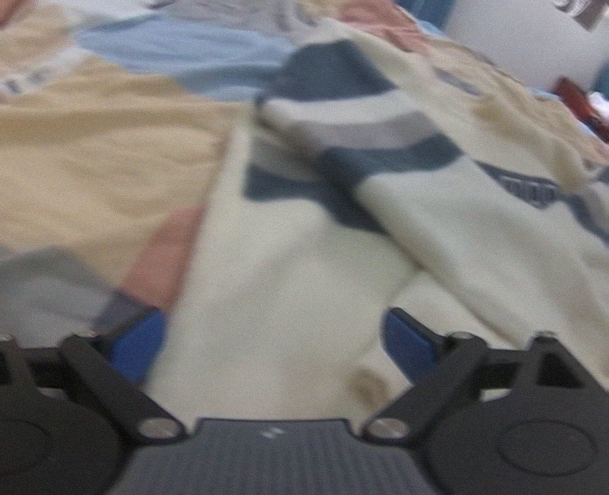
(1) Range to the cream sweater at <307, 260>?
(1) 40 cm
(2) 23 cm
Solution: (2) 23 cm
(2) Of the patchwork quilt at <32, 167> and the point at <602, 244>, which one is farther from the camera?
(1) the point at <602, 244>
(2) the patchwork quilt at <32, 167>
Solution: (1) the point at <602, 244>
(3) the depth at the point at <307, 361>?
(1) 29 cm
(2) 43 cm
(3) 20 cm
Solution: (3) 20 cm
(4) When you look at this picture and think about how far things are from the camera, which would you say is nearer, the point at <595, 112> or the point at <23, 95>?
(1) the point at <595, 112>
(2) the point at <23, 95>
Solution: (2) the point at <23, 95>
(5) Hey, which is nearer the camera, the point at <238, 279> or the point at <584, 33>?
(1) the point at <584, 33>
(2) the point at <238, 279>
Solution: (2) the point at <238, 279>
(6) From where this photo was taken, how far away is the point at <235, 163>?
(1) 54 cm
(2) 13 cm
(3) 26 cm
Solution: (3) 26 cm
